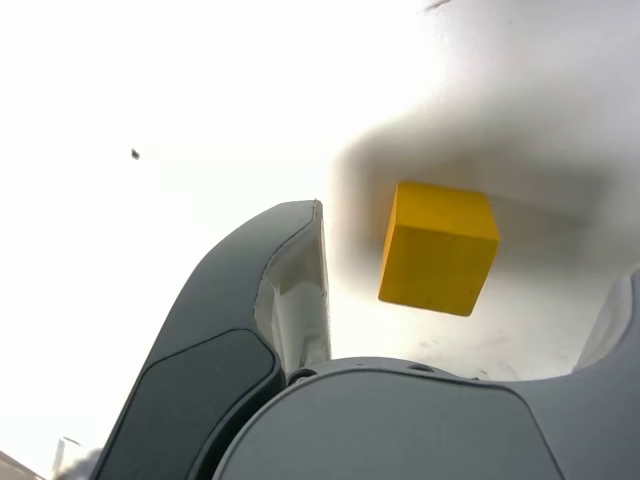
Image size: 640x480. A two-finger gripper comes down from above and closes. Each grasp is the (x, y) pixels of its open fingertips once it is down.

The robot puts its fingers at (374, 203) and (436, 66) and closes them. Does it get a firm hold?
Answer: No

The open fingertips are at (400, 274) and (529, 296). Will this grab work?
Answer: No

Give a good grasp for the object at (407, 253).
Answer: [[363, 221], [500, 245]]

